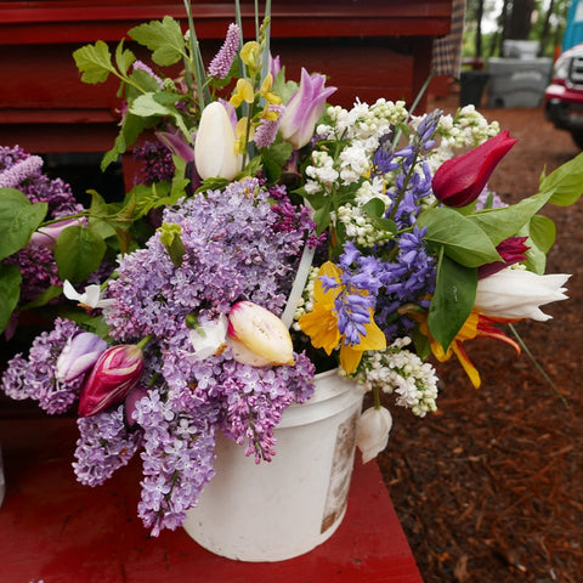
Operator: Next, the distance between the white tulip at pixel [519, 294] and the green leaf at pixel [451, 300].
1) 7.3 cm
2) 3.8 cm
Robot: 1
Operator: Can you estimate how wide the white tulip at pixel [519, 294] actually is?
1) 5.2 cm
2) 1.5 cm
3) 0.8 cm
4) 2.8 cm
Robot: 1
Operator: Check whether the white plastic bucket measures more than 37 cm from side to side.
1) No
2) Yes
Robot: 1
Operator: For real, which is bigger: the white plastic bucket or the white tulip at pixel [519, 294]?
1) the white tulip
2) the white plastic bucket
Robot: 2
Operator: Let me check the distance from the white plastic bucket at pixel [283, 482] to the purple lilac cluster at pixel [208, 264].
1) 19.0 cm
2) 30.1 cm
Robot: 2
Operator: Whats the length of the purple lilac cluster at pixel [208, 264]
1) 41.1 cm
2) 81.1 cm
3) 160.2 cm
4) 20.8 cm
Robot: 4
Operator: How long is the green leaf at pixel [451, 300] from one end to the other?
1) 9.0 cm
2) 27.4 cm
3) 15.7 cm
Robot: 1
